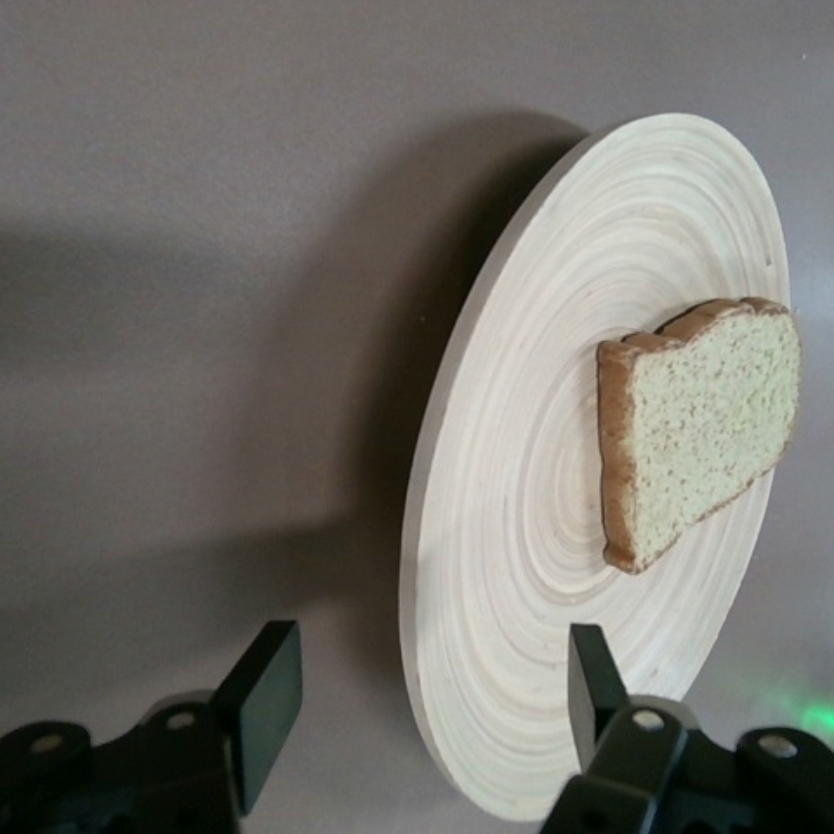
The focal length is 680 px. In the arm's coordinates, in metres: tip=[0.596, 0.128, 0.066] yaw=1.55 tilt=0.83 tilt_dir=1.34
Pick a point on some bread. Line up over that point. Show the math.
Bread: at (699, 398)
Where the gripper would land: (274, 586)
Gap right in the image ~ 0.210 m
Gap up in the image ~ 0.031 m
Image right, in the arm's axes = (cos(yaw), sin(yaw)) = (cos(1.55), sin(1.55)) = (0.021, 1.000)
Image up, in the arm's axes = (-sin(yaw), cos(yaw)) = (-1.000, 0.021)
Move = gap right * image right + gap up * image up = 0.210 * (0.021, 1.000) + 0.031 * (-1.000, 0.021) = (-0.027, 0.211) m
Target = tip + move = (0.596, 0.128) + (-0.027, 0.211) = (0.569, 0.339) m
Length of the move = sqrt((-0.027)**2 + 0.211**2) = 0.213 m
Lined up before the move (within 0.02 m)? 0.213 >= 0.02, so no
